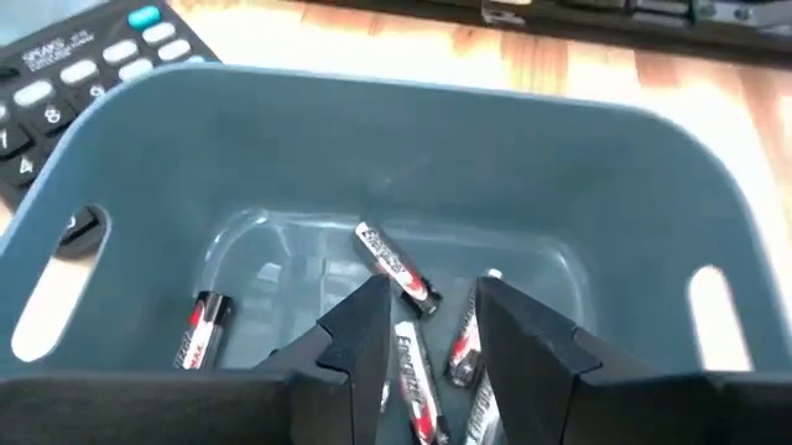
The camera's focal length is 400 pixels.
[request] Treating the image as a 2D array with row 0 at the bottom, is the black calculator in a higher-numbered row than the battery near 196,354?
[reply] yes
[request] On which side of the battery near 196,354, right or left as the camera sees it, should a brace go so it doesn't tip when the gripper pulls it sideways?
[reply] right
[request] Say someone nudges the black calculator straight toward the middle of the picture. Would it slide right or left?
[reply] right
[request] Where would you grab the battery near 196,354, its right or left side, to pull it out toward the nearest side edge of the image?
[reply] left
